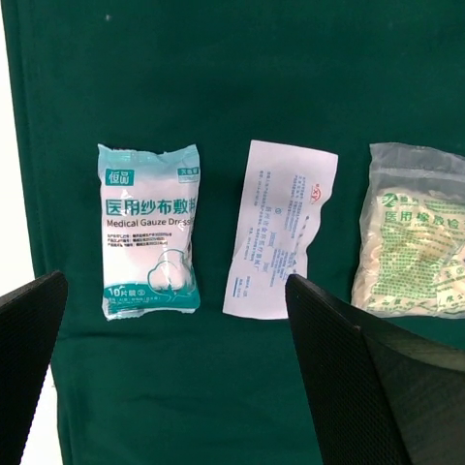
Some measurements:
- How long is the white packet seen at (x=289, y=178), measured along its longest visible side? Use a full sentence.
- Taking its longest dimension, the white packet seen at (x=289, y=178) measures about 11.4 centimetres.
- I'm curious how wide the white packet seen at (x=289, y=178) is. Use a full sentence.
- The width across the white packet seen at (x=289, y=178) works out to 4.9 centimetres.
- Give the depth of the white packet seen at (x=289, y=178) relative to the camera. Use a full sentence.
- Seen from the camera, the white packet seen at (x=289, y=178) lies at a depth of 22.5 centimetres.
